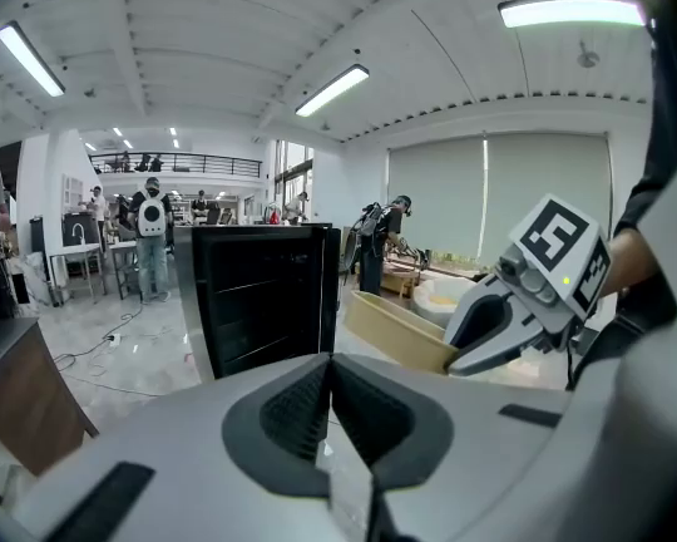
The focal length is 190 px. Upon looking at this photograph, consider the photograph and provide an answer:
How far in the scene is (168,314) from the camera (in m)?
1.686

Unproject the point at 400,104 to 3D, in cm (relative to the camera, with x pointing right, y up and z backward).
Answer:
(98.7, 248.1, -222.5)

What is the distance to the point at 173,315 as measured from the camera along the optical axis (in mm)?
1692

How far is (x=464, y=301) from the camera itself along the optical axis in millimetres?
209

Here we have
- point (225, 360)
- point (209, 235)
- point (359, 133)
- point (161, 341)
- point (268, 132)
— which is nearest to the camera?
point (209, 235)

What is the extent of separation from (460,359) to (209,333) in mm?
450

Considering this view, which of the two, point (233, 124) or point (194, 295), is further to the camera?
point (233, 124)

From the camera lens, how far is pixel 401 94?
6.520ft

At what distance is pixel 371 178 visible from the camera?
138.63 inches

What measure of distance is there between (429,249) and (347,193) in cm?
209.4

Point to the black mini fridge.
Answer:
[253, 294]

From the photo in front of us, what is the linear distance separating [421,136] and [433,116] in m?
0.397

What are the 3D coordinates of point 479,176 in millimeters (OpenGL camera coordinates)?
(2063, 1334, -2235)

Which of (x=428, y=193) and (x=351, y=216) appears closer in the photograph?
(x=428, y=193)

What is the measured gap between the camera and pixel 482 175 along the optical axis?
2201mm

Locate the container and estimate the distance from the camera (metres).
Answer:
(403, 331), 0.203 metres

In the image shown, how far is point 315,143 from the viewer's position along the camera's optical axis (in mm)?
3400

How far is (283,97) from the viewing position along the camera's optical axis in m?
1.928

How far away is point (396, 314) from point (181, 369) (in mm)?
1616
